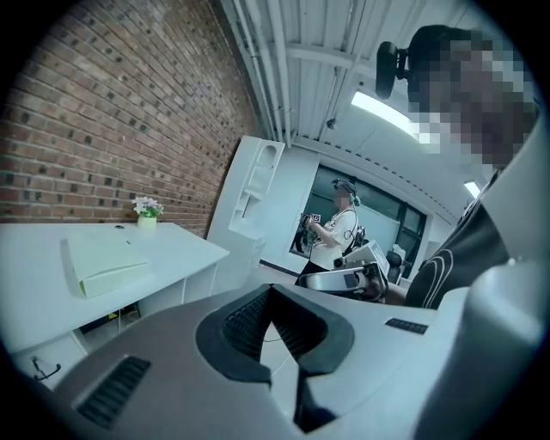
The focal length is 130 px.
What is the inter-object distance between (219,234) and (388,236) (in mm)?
3786

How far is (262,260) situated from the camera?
264.3cm

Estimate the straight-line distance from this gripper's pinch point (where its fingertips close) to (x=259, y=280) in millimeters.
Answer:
2109

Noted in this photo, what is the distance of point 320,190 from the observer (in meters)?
2.796

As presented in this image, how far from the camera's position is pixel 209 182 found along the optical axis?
1294mm

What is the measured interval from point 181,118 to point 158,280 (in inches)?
40.69

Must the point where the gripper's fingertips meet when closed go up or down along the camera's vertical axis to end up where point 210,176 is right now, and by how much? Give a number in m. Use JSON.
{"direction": "up", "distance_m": 0.529}

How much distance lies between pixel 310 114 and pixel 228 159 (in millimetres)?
1656

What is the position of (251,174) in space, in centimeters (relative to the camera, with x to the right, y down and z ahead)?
(-23.6, -52.9, 143.7)

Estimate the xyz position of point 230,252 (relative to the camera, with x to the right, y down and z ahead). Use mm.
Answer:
(-475, 365, 1439)

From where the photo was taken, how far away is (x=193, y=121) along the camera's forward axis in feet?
2.563

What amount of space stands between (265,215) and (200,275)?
1.894 meters

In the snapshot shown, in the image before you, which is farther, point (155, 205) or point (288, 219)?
point (288, 219)

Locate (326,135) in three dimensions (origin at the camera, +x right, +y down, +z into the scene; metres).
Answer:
(1.072, -1.691, 2.183)

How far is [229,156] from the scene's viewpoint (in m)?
1.450

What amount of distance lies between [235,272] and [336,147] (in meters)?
3.008

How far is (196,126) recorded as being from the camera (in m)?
0.830

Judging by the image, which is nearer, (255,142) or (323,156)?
(255,142)

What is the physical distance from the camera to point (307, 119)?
1972mm

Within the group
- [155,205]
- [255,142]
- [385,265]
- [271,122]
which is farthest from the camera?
[271,122]

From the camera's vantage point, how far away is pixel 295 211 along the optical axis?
2.594 meters

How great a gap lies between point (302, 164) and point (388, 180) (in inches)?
79.64

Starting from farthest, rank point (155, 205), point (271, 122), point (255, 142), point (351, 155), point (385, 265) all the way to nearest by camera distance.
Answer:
1. point (351, 155)
2. point (271, 122)
3. point (255, 142)
4. point (155, 205)
5. point (385, 265)

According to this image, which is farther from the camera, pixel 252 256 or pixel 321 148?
pixel 321 148

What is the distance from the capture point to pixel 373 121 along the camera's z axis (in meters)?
1.375

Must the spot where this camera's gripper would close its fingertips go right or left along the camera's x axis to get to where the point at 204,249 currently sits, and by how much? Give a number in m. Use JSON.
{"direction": "left", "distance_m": 0.427}

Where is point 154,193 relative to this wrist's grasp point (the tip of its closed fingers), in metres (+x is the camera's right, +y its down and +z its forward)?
(-0.839, -0.244, 0.612)
